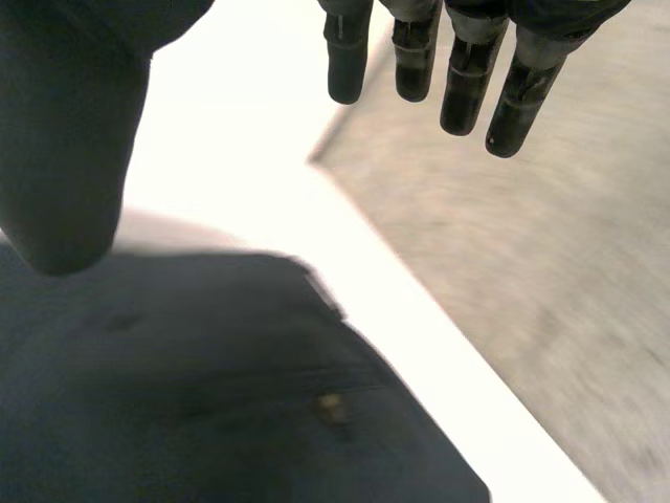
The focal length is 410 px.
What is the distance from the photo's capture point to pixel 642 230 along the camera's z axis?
521 mm

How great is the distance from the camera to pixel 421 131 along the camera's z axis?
77.4 centimetres

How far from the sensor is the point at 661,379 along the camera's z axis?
1.602ft

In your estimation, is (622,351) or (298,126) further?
(298,126)

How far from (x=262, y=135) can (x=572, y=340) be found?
0.645 meters

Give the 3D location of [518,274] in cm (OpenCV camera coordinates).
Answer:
(28.1, 3.9, 61.7)

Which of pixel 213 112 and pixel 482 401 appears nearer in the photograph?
pixel 482 401

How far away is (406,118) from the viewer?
2.631ft

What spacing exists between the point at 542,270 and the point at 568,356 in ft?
0.401

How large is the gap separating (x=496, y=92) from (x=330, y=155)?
37.9 cm

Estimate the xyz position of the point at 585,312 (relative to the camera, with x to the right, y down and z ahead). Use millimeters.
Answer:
(342, 87, 550)

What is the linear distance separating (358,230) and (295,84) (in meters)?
0.307

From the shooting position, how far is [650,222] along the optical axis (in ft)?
1.694

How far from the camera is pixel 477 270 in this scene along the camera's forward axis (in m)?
0.661

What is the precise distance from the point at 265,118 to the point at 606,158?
0.580m

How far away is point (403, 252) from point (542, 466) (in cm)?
39.2

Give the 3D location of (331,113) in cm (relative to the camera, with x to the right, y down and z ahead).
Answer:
(0.0, -29.1, 89.2)

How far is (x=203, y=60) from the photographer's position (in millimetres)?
669

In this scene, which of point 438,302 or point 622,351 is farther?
point 438,302

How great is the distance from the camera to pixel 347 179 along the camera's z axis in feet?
2.914

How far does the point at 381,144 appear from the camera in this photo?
0.835 meters
